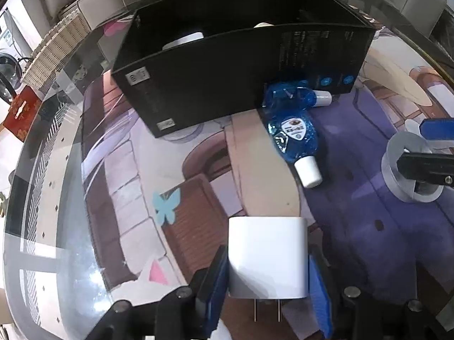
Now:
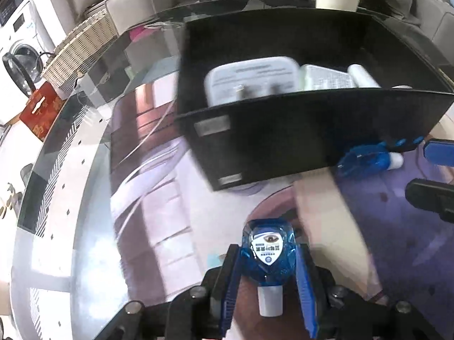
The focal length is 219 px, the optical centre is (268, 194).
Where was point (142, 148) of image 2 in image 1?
[106, 120]
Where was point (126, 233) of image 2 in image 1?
[91, 190]
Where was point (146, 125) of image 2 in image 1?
[110, 102]
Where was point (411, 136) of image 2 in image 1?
[337, 74]
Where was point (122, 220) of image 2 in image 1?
[89, 180]
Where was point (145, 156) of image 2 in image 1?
[109, 126]
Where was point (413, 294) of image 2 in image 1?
[356, 227]
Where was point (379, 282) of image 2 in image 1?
[311, 212]
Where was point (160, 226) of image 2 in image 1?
[116, 178]
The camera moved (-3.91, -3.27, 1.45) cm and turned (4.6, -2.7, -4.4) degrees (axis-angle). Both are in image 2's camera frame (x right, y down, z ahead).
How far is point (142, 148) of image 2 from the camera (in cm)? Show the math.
Same point in image 1: (106, 120)
Lens distortion: too large to triangulate
Depth by eye ≈ 16.4 cm
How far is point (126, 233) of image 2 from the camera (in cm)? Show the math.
Same point in image 1: (91, 190)
Lens distortion: too large to triangulate
Depth by eye ≈ 13.5 cm
